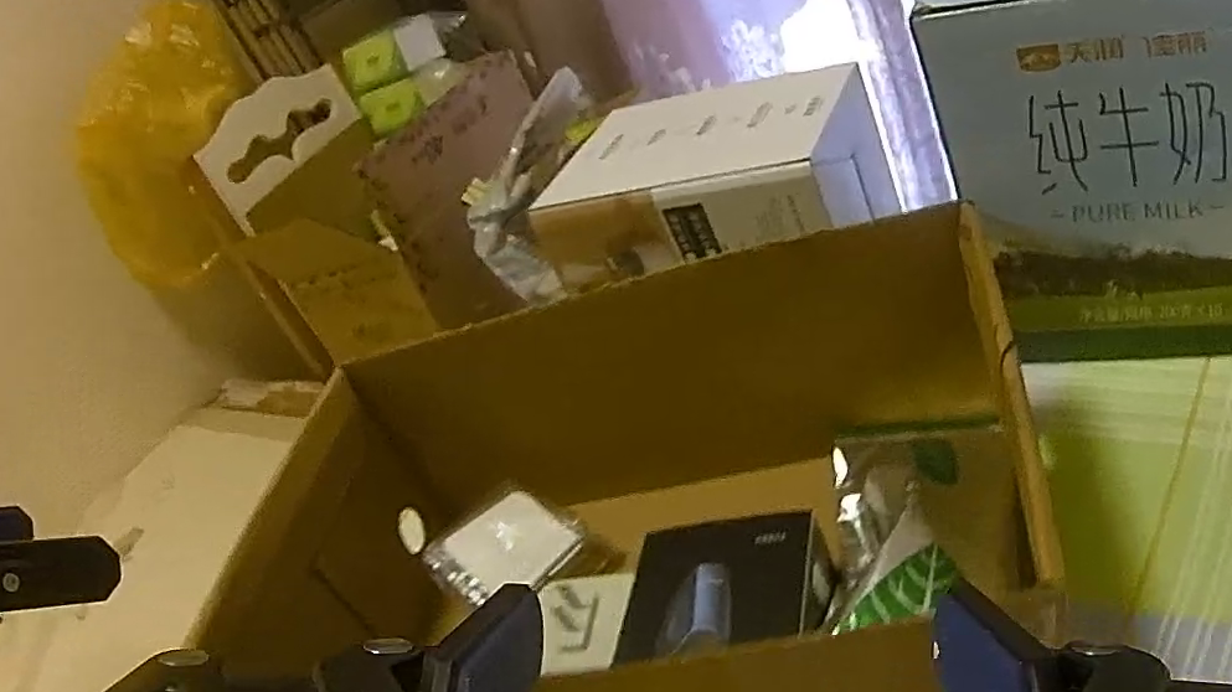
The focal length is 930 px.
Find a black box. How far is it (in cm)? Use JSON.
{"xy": [716, 584], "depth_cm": 36.5}
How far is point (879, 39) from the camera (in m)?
1.36
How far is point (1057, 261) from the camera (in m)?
0.42
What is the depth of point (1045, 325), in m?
0.45
